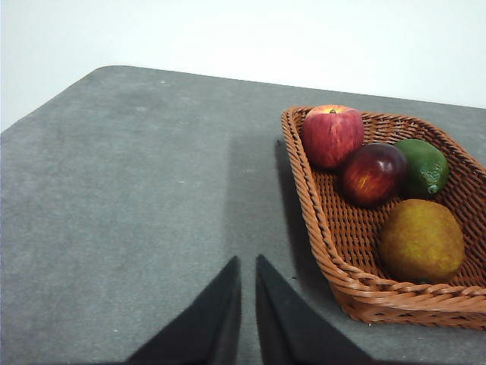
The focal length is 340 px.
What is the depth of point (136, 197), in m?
0.33
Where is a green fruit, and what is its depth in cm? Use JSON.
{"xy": [427, 166], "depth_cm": 34.2}
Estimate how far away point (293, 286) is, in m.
0.26
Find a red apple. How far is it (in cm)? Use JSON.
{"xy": [332, 128], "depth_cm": 36.2}
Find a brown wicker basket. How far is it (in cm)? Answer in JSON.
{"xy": [343, 230], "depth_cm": 31.6}
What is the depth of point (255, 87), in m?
0.67
